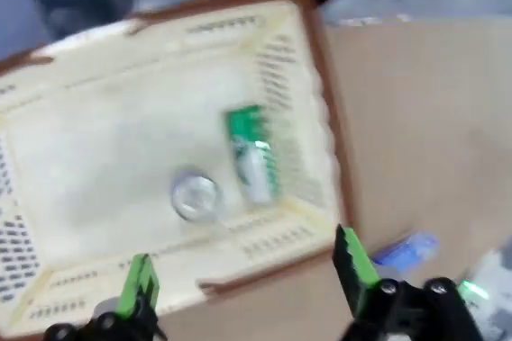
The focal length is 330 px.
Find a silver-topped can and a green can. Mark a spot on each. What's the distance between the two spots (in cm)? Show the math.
Silver-topped can: pixel (194, 194), depth ≈ 32.9 cm
Green can: pixel (249, 153), depth ≈ 41.9 cm
Offset in the image plane ≈ 7.7 cm
Depth offset = 41.9 − 32.9 = 9.0 cm
Straight-line distance = √(offset in the image plane² + depth offset²) = √(7.7² + 9.0²) = 11.8 cm
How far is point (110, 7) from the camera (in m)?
1.018
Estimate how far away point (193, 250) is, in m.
0.396
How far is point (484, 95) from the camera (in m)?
0.551
